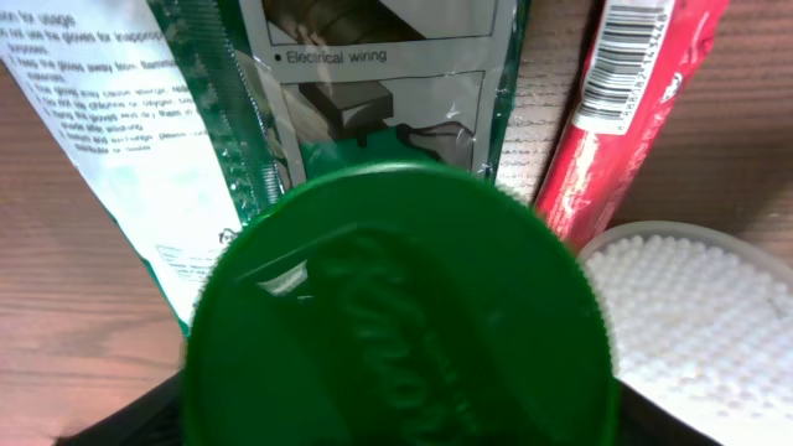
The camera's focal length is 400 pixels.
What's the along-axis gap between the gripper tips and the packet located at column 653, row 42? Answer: 3.5 centimetres
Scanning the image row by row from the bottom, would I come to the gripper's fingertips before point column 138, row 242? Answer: yes
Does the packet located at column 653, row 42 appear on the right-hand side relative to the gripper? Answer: yes
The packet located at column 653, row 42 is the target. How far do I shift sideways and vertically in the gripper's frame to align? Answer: 6.2 centimetres right, 6.9 centimetres up
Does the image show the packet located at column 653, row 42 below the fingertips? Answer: no
